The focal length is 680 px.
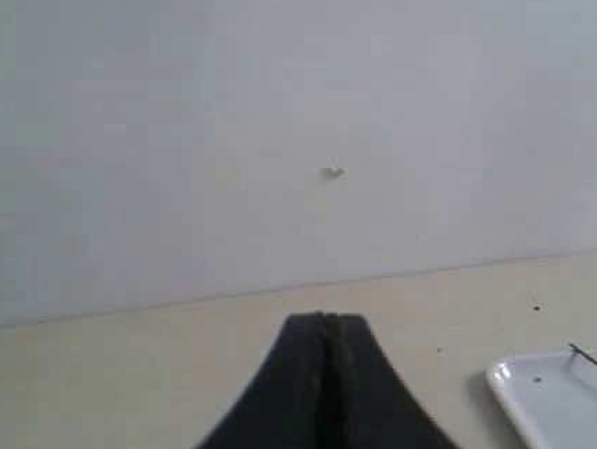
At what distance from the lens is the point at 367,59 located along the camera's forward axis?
64.5 cm

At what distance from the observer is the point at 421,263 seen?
74.2cm

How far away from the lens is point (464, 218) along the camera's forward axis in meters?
0.730

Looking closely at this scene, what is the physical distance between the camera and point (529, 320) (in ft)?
2.076

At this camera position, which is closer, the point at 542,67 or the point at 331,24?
the point at 331,24

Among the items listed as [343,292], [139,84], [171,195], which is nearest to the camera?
[139,84]

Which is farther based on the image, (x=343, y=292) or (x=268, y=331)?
(x=343, y=292)

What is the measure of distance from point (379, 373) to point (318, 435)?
0.012 m

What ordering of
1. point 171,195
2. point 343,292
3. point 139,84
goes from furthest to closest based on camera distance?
point 343,292, point 171,195, point 139,84

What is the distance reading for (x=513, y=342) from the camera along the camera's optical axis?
59.8cm

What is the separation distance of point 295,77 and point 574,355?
344mm

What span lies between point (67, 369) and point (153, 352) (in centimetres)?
7.2

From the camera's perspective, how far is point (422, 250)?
737mm

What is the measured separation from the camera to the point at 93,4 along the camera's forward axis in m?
0.588

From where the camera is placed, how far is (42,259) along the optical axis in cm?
67.3

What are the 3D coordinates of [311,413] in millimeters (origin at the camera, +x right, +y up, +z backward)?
(2, -23, -86)

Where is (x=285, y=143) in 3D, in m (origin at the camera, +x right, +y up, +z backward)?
(-0.013, 0.079, -0.666)

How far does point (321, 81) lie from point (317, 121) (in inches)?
1.57

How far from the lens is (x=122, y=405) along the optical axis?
55.3cm

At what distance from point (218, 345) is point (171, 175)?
0.166 metres

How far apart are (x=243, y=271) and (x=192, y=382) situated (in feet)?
0.531

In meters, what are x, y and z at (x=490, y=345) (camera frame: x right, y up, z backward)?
(0.167, -0.104, -0.596)

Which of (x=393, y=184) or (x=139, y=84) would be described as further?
(x=393, y=184)
